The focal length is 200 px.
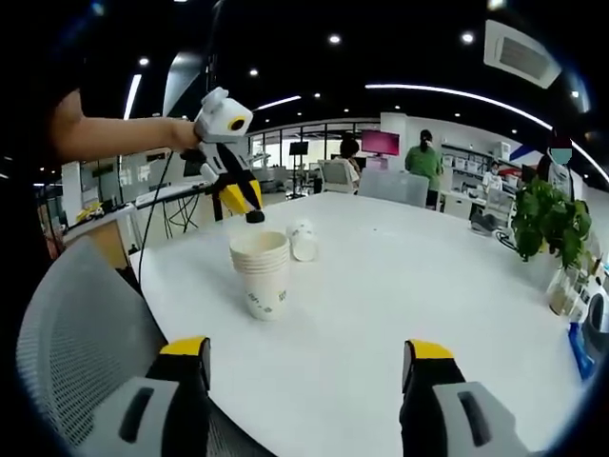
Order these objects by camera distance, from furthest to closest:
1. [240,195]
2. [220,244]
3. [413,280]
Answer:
[220,244], [413,280], [240,195]

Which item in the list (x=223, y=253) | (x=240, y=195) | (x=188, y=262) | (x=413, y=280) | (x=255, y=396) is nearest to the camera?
(x=255, y=396)

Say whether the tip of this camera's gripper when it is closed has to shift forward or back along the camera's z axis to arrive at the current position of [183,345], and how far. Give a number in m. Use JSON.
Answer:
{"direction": "back", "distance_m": 0.045}

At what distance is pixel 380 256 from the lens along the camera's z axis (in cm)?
45.1

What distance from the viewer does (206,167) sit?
0.25 meters

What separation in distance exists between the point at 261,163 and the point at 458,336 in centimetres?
582.4

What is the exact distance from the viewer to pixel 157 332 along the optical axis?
0.751 feet

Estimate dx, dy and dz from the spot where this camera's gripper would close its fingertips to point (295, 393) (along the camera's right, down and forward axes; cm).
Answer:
(-2.2, 9.5, 3.5)

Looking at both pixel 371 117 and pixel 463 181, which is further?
pixel 371 117

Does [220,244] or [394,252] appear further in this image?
[220,244]

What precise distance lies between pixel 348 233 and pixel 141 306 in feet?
1.82

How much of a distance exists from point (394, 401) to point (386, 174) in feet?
3.97

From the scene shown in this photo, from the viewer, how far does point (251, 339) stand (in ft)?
0.76

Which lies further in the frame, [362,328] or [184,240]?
[184,240]

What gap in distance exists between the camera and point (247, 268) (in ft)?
0.71

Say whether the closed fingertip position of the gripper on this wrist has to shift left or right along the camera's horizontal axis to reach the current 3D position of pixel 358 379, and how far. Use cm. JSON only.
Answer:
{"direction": "right", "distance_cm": 4.6}

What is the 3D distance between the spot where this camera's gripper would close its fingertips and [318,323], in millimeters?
144

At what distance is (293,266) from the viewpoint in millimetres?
408

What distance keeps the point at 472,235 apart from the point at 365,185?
0.74 meters

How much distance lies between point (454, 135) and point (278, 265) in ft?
18.06

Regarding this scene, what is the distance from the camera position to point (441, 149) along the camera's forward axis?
142.35 inches

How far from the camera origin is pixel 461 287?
1.044ft

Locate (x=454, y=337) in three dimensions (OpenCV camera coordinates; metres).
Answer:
(0.215, 0.133, 0.208)

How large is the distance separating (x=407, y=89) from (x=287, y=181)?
155.29 inches

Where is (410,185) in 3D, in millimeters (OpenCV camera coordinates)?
(616, -353, 1024)

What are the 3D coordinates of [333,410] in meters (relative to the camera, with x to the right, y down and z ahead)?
(0.027, 0.160, 0.144)

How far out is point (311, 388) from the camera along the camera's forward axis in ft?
0.55
